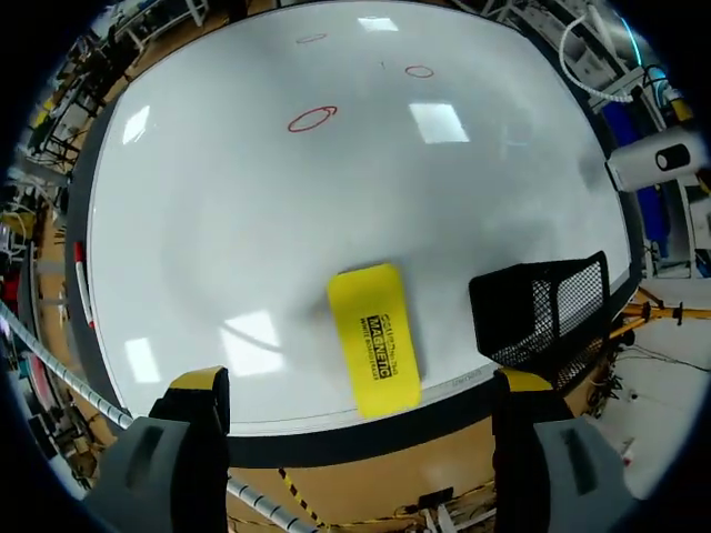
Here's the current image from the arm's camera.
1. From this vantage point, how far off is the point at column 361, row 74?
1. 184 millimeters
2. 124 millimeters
1
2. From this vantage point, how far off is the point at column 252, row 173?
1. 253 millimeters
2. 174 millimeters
2
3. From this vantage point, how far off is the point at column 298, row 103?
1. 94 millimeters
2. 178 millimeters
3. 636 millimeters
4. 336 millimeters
2
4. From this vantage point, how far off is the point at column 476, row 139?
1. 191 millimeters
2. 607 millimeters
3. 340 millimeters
1
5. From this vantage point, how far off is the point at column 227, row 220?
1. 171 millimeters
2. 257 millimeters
1
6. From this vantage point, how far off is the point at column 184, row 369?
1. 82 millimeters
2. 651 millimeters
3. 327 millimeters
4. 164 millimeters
4
